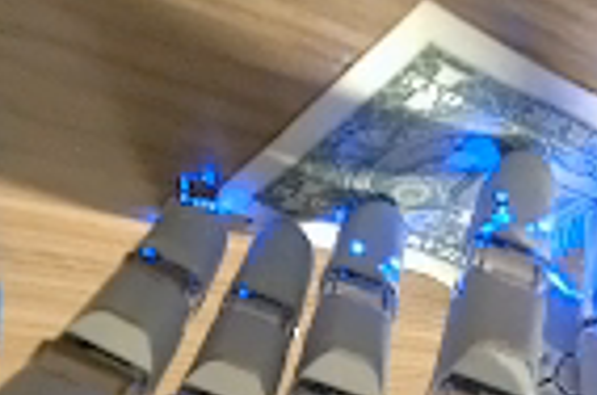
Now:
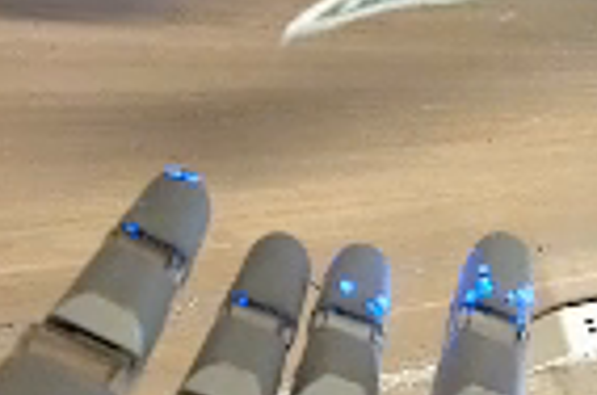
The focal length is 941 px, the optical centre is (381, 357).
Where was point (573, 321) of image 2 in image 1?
out of view
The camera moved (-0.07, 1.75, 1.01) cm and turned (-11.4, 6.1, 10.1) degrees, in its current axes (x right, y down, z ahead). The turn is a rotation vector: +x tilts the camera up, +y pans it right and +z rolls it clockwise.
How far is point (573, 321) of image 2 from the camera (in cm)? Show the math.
Match in image 1: out of view, so can't triangulate
Estimated depth ≈ 93.6 cm
